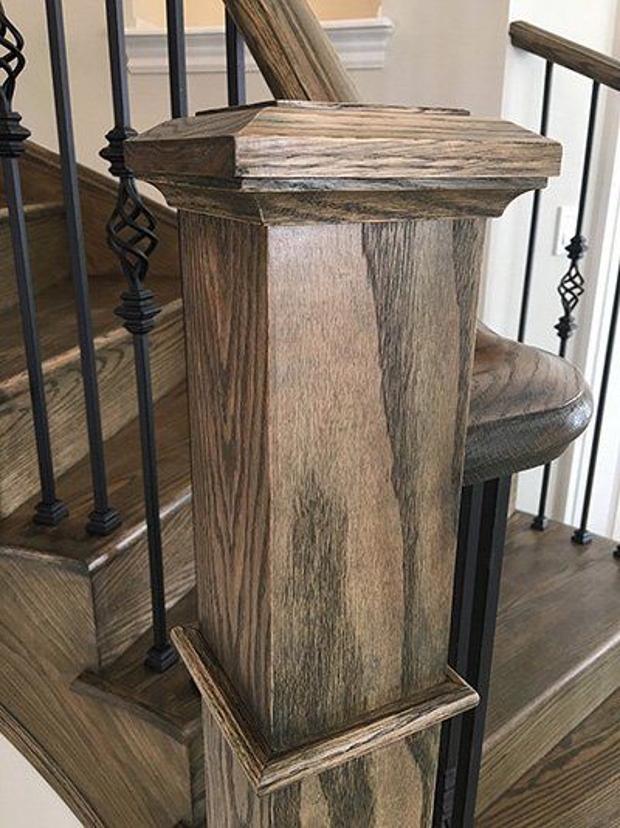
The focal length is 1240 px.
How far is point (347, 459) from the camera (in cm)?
68.4
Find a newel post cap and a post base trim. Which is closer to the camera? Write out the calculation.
Newel post cap: pixel (341, 163), depth ≈ 62.2 cm
Post base trim: pixel (318, 749), depth ≈ 71.1 cm
Comparison: 62.2 < 71.1
Closer to the camera: newel post cap
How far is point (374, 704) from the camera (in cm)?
73.3
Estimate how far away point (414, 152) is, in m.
0.631
